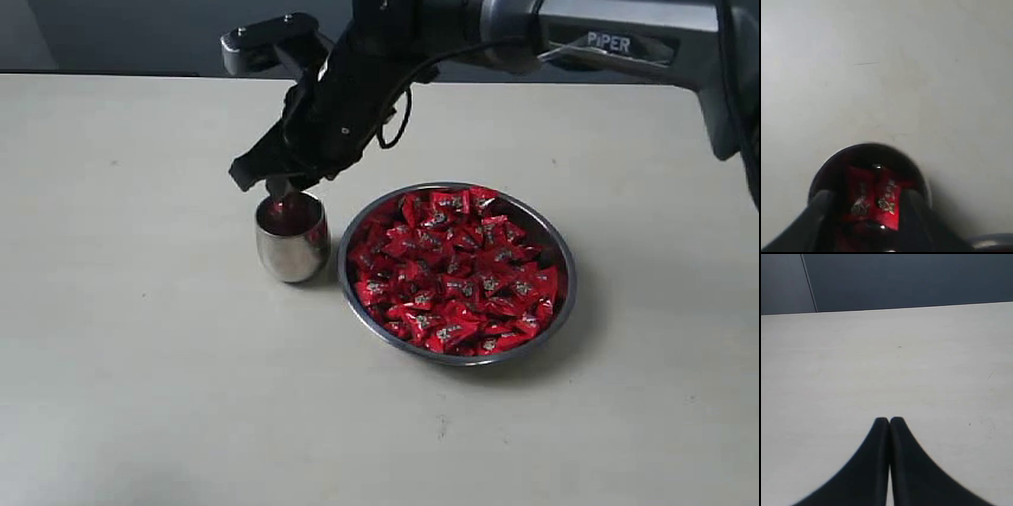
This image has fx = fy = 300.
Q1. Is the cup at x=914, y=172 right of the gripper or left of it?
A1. right

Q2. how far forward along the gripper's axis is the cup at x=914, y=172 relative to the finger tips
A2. 1.8 inches

